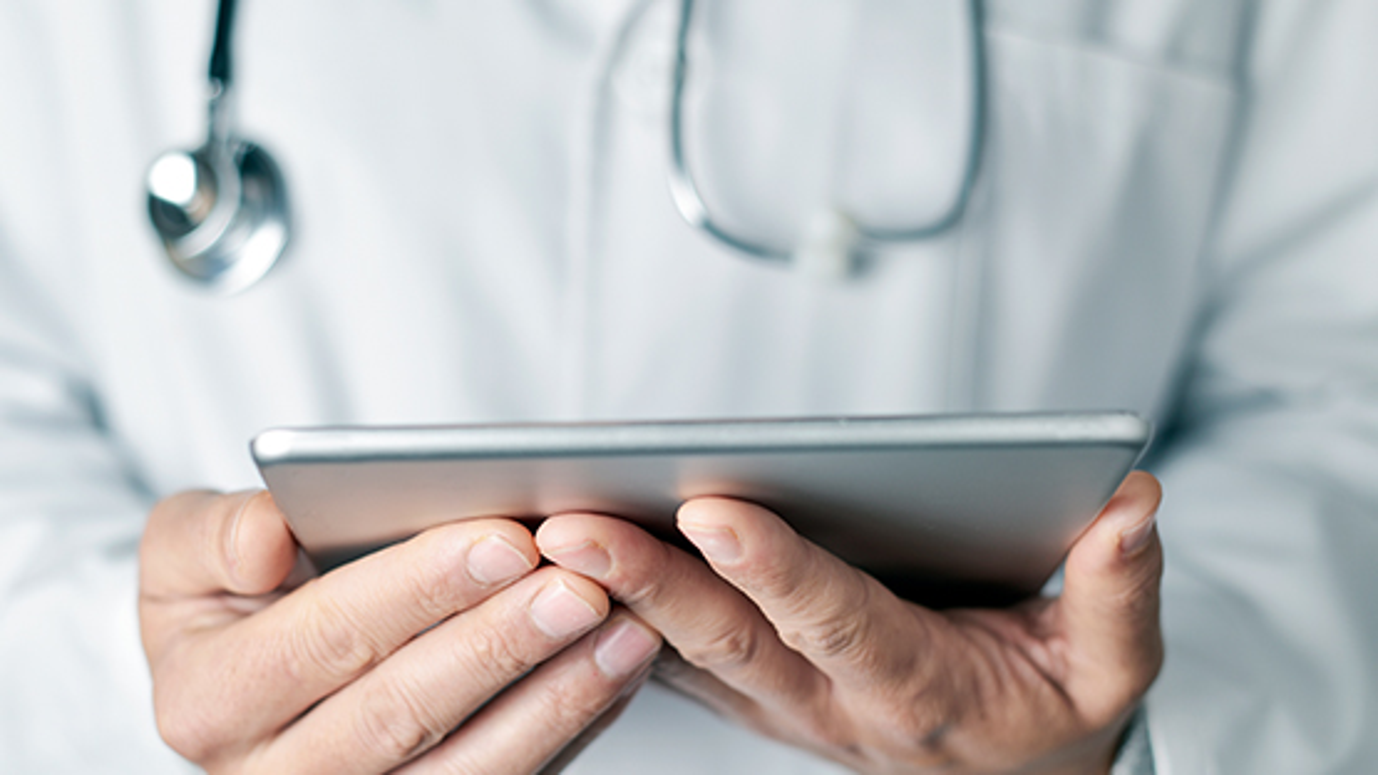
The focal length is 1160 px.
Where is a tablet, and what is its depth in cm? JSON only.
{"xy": [773, 465], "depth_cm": 23.5}
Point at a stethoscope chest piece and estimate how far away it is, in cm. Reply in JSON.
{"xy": [219, 212], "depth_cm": 36.4}
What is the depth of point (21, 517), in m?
0.41
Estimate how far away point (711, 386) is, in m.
0.40
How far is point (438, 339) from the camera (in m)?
0.39
